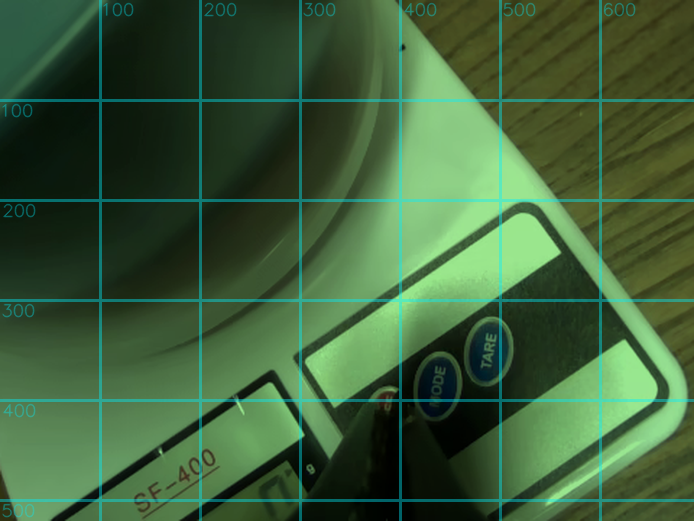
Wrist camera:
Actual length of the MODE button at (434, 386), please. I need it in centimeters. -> It's about 1.6cm long.
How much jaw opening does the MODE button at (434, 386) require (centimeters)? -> Around 1.1cm, I'd say.
